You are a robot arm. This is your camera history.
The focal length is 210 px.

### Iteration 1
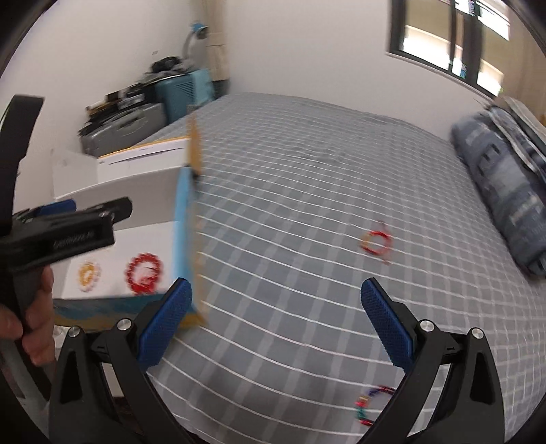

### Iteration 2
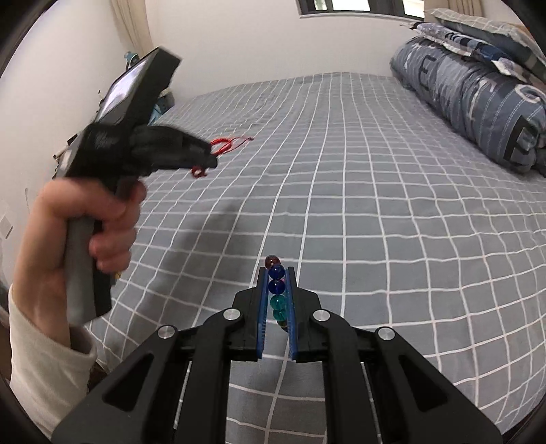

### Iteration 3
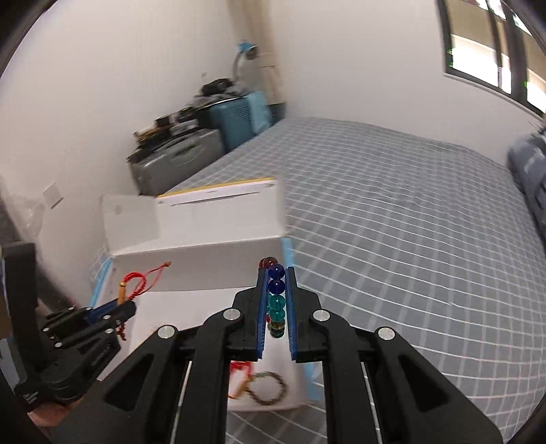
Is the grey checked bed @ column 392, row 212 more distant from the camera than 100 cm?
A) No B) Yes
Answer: A
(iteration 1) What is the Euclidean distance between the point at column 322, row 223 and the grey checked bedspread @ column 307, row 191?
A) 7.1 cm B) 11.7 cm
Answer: B
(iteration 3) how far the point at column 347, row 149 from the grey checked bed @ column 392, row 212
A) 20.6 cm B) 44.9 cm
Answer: B
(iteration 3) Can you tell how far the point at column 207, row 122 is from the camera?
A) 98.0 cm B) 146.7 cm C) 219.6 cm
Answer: A
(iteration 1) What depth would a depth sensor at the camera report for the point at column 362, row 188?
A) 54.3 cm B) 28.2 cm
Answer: A
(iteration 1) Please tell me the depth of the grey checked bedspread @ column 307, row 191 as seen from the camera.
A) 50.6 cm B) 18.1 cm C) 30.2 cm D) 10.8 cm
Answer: A
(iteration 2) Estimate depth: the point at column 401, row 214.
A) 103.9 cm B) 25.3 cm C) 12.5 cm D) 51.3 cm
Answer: B
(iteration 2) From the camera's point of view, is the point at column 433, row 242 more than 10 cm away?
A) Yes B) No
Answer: A
